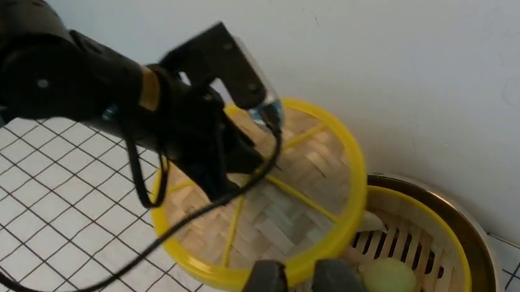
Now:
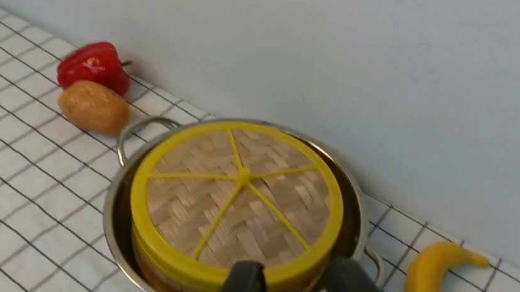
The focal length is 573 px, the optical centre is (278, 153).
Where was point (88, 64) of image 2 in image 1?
hidden
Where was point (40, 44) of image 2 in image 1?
hidden
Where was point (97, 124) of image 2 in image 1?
hidden
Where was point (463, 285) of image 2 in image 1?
out of view
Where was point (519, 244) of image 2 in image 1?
out of view
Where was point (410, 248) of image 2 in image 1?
out of view
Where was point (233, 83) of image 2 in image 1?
hidden
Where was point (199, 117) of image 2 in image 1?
hidden
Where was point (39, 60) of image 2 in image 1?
hidden
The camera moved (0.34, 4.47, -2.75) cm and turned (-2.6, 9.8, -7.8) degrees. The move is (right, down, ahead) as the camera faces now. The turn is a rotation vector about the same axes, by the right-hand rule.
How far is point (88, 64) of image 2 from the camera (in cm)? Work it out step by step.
In image 1: hidden, so can't triangulate
Estimated depth ≈ 77.0 cm
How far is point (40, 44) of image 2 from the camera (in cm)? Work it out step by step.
In image 1: hidden, so can't triangulate
Estimated depth ≈ 87.9 cm
